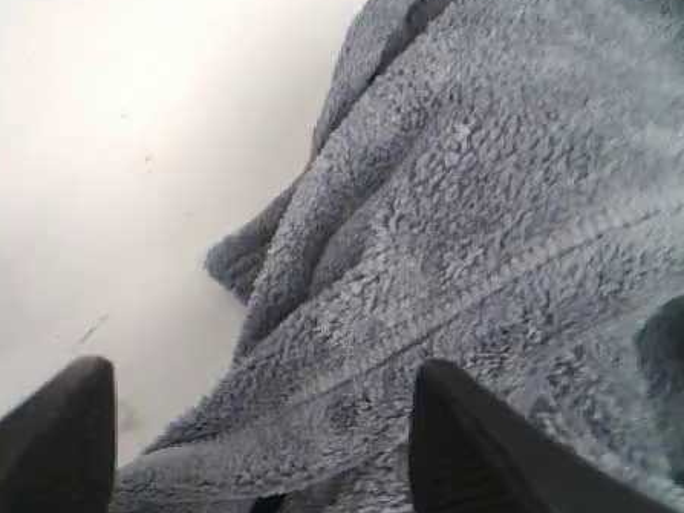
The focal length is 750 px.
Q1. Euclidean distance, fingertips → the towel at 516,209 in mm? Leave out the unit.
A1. 91

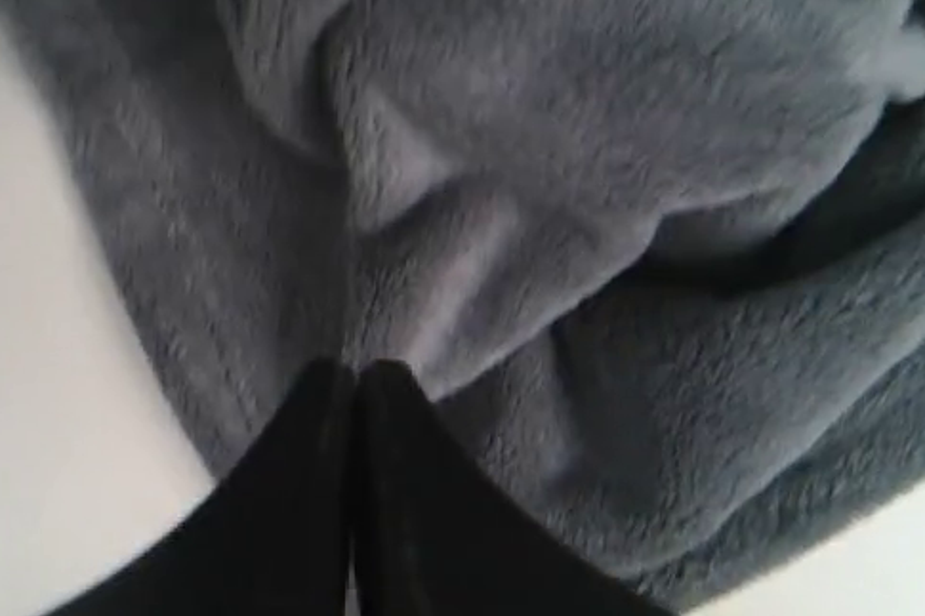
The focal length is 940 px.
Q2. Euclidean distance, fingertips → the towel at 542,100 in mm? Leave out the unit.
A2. 69

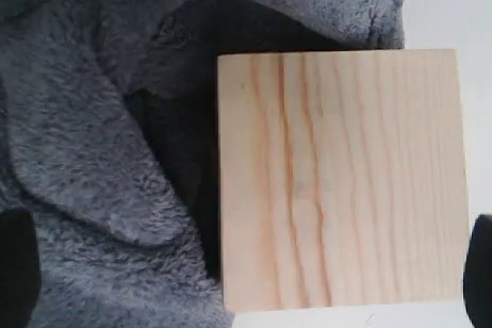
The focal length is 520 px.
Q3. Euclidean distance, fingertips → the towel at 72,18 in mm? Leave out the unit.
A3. 96

